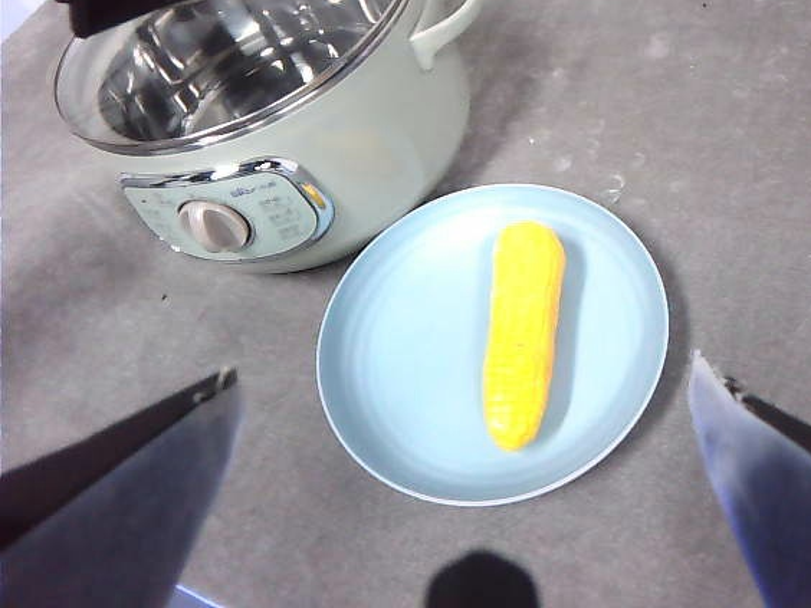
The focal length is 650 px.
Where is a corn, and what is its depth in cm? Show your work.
Location: (524, 331)
Endpoints: (512, 449), (533, 222)
Span in pixels = sqrt((533 - 512)**2 + (449 - 222)**2) = 228 px
Real span ~ 12.8 cm
Distance = focal length * real span / span in pixels = 650 * 12.8 / 228 = 36.5 cm
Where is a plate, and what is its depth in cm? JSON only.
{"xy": [401, 349], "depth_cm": 38.9}
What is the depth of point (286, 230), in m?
0.381
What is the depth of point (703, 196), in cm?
40.5
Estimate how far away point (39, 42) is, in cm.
75.7
